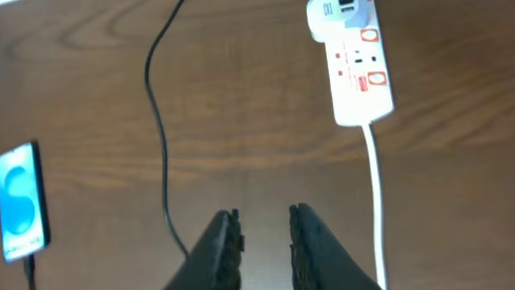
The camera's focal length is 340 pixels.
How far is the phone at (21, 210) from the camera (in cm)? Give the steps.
Physical size ~ 15.6 cm
Opposite edges: (14, 149), (27, 254)
Apparent size = sqrt((27 - 14)**2 + (254 - 149)**2) = 106 px
Depth = focal length * physical size / apparent size = 340 * 15.6 / 106 = 50.0 cm
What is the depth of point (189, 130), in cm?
45.7
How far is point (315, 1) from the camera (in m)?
0.39
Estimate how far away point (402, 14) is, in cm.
42.0
